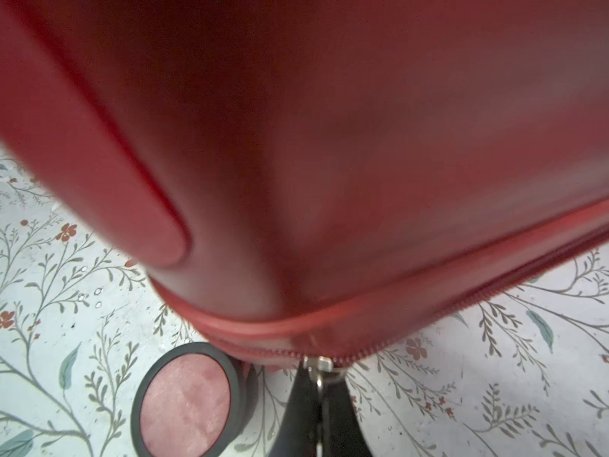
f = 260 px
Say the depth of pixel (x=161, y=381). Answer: Approximately 16.8 cm.
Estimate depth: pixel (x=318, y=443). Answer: Approximately 6.7 cm.
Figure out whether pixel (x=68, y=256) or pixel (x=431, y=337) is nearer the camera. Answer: Pixel (x=431, y=337).
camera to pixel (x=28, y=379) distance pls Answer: Approximately 20.0 cm.
